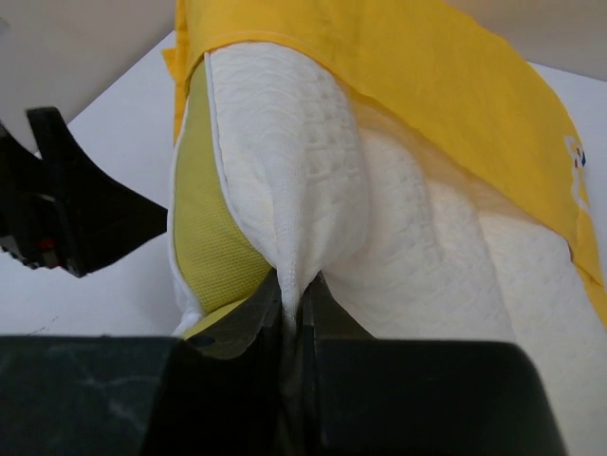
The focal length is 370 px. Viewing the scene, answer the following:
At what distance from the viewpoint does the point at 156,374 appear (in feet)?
0.10

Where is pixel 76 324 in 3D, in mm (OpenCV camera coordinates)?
(-273, 115, 427)

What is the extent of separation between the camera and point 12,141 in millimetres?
215

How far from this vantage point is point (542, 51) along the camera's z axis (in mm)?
464

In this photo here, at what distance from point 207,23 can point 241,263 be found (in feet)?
0.44

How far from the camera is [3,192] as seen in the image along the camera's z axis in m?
0.21

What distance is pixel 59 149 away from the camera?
20.7 cm

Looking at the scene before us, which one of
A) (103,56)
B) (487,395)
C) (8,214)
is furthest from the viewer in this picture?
(103,56)

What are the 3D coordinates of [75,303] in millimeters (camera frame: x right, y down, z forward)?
(-283, 93, 440)

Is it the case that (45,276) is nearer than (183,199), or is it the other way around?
(183,199)

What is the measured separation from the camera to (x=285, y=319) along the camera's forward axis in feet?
0.33

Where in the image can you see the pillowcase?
[417, 66]

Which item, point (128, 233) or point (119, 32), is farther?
point (119, 32)

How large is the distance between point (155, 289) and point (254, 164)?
34.8 cm

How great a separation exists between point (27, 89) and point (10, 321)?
1.120 feet

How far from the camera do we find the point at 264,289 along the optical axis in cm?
11.3

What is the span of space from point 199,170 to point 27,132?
588 mm

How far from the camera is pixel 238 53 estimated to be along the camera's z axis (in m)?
0.17
